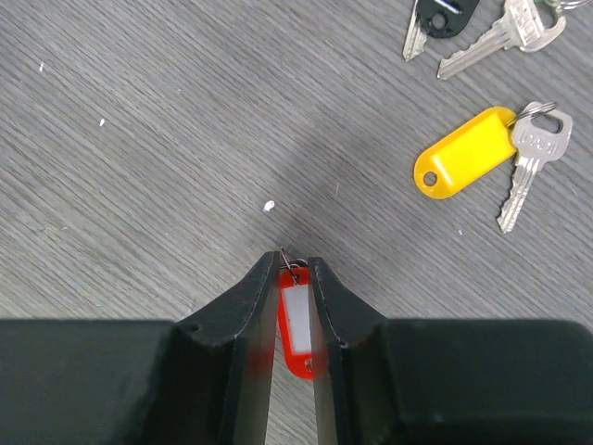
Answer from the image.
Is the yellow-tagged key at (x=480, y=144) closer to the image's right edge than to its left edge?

Yes

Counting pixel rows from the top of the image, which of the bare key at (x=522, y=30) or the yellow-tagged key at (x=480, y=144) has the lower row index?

The bare key

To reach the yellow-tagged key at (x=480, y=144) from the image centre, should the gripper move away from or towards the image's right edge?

Towards

